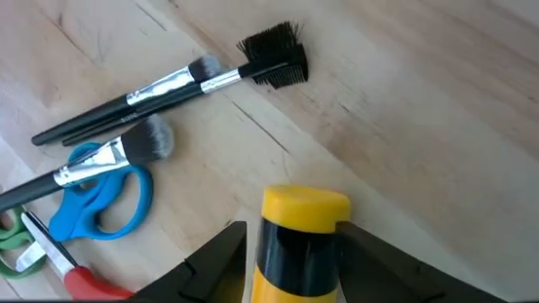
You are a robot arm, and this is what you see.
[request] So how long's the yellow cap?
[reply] around 3.2cm
